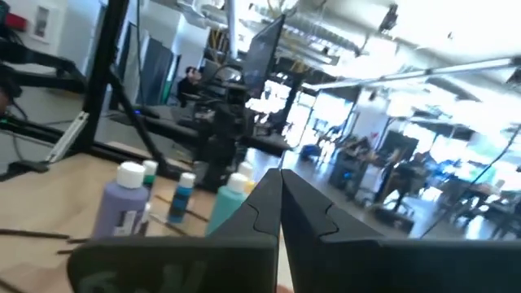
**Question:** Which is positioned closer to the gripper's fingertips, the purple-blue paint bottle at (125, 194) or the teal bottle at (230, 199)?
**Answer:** the purple-blue paint bottle

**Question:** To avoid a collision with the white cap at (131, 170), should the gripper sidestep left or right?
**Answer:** right

